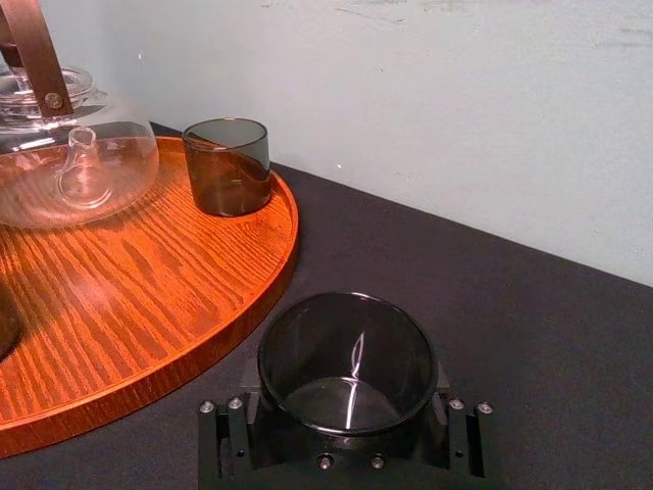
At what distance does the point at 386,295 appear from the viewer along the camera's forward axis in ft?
0.845

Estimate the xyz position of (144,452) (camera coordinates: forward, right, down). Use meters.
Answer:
(0.171, -0.079, 0.087)

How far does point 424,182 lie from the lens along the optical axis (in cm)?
34.4

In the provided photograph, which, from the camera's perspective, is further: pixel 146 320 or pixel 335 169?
pixel 335 169

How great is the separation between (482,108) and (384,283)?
0.148 meters

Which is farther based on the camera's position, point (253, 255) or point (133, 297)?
point (253, 255)

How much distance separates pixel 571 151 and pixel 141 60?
477 mm

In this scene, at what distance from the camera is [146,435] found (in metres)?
0.178

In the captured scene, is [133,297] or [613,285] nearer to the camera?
[133,297]

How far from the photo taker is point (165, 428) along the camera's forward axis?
0.592 feet

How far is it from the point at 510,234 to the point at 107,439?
30.0 cm

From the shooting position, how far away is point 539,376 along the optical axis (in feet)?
0.684

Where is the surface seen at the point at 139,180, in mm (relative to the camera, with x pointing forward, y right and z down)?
(317, -150, -56)

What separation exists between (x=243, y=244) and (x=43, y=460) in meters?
0.167

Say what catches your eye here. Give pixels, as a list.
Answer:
- glass [347,369]

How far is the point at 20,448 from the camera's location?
0.548ft

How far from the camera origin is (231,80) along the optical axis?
0.417 meters

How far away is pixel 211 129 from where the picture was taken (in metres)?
0.335
